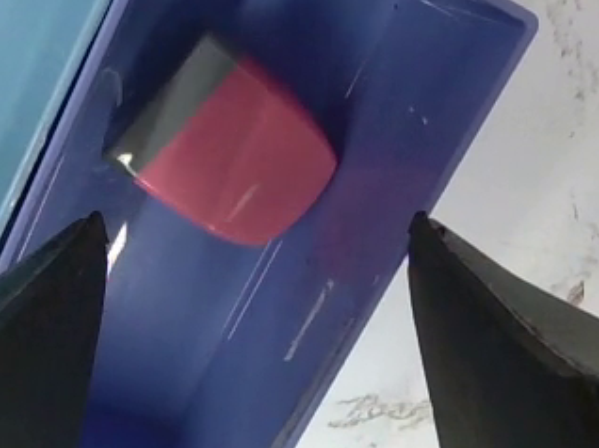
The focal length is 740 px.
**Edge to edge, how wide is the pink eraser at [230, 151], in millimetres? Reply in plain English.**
The span of the pink eraser at [230, 151] from edge to edge is 50 millimetres.

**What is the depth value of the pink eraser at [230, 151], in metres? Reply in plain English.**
Along the camera's viewing axis, the pink eraser at [230, 151] is 0.187 metres out.

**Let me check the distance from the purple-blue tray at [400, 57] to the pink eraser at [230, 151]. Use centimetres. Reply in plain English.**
The distance separating the purple-blue tray at [400, 57] and the pink eraser at [230, 151] is roughly 5.0 centimetres.

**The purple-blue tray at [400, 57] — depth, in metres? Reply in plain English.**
The purple-blue tray at [400, 57] sits 0.191 metres from the camera.

